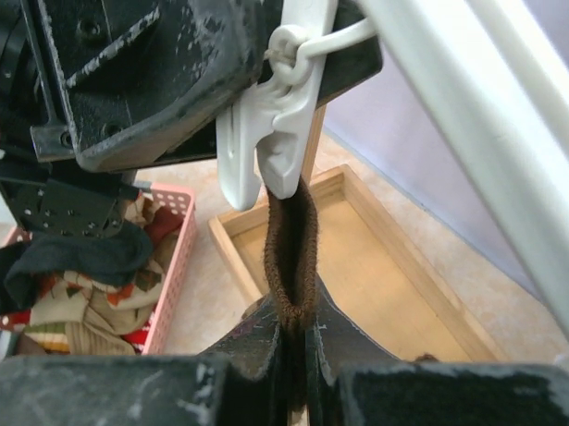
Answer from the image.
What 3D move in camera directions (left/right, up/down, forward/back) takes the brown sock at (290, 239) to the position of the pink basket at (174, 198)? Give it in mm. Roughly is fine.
left 184 millimetres, up 41 millimetres, forward 434 millimetres
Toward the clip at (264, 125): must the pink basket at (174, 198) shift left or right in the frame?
right
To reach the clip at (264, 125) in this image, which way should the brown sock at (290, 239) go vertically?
up
